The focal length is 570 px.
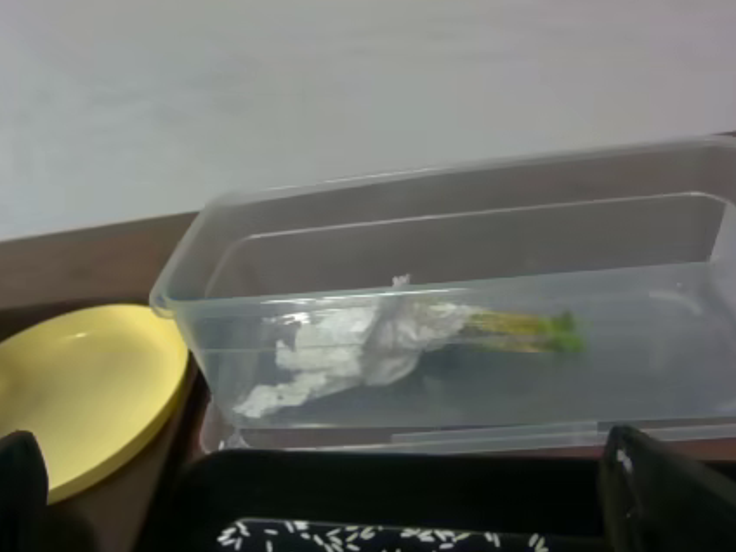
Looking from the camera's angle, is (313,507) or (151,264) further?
(151,264)

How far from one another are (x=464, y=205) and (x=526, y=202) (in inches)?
1.50

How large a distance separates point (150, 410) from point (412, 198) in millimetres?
213

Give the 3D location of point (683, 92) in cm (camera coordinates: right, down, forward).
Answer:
(29.6, -17.4, 56.2)

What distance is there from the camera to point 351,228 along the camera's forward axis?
373 millimetres

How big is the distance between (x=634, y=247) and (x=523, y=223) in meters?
0.071

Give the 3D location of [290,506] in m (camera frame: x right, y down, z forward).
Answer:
(-0.038, 0.113, 0.273)

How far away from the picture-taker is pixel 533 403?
301 millimetres

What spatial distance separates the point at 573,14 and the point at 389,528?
472mm

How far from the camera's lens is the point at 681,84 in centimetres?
55.8

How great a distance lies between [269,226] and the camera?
374 millimetres

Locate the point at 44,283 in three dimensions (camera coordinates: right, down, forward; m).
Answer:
(-0.325, 0.008, 0.533)

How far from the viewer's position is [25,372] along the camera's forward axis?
0.398m

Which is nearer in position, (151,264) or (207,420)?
(207,420)

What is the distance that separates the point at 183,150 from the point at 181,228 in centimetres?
8.4

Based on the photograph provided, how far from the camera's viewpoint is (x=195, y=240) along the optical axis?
0.325m

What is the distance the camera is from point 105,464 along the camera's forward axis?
0.306m

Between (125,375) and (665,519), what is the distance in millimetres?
370

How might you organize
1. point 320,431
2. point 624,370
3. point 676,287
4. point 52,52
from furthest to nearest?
1. point 52,52
2. point 320,431
3. point 624,370
4. point 676,287

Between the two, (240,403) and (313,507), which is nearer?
(313,507)

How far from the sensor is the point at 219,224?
35.2 cm

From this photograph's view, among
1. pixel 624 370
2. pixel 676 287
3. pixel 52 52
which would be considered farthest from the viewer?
pixel 52 52

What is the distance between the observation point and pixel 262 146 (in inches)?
23.12
